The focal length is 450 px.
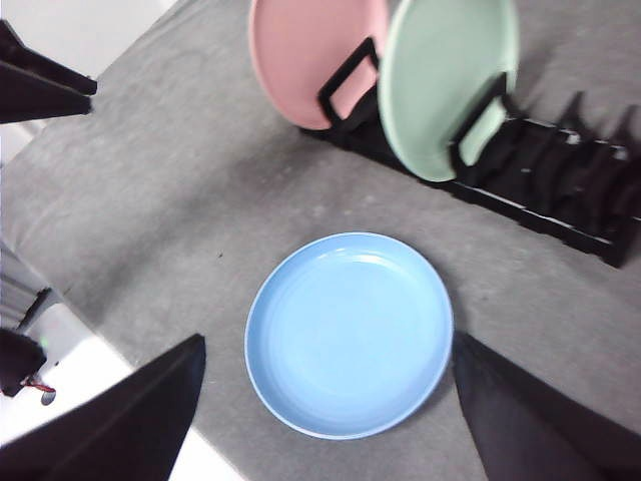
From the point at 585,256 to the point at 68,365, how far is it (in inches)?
22.01

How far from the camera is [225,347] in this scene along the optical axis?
47.5cm

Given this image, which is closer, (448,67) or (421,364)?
(421,364)

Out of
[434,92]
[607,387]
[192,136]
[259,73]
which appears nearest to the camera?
[607,387]

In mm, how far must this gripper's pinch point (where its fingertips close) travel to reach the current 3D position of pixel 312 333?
328

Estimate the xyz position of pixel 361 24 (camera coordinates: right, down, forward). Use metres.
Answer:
(0.039, -0.257, 0.543)

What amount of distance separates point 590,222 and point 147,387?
0.412m

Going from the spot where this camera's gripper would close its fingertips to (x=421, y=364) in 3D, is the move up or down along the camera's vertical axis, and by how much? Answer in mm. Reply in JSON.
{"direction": "down", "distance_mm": 80}

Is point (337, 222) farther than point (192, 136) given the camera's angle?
No

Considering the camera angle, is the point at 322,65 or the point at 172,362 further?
the point at 322,65

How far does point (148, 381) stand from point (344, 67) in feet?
1.622

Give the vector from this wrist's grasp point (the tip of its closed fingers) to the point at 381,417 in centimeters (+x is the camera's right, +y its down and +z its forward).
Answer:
(4.3, 12.0, 25.7)

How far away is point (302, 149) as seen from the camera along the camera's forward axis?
58.6 centimetres

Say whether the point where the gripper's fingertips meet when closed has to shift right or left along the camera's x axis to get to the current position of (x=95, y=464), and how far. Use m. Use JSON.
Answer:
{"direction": "left", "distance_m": 0.039}

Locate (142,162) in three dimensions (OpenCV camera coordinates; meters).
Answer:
(-0.273, -0.112, 0.666)

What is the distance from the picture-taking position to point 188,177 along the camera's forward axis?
621 mm

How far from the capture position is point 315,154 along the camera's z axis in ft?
1.887

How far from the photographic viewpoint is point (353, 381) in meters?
0.411

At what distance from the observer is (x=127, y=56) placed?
2.706ft

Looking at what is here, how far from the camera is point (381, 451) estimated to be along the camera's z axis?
38.3cm

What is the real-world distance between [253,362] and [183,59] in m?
0.566

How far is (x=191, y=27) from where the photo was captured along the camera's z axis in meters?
0.812

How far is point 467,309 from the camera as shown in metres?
0.423

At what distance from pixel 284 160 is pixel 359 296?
0.226 m

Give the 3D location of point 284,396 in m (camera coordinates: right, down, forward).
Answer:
(-0.040, 0.145, 0.416)

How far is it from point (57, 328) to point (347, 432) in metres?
0.392

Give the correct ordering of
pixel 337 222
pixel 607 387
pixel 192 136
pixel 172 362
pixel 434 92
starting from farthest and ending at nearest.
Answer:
pixel 192 136 > pixel 337 222 > pixel 434 92 > pixel 607 387 > pixel 172 362
